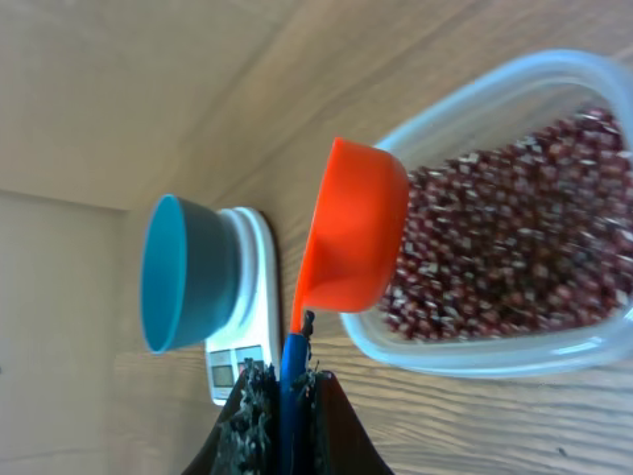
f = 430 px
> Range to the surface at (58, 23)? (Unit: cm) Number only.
49.9
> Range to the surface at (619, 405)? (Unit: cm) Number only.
19.4
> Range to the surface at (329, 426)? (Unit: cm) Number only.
6.6
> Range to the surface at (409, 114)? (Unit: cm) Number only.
32.1
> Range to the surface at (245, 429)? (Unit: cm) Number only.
6.5
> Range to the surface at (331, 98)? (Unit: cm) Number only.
40.7
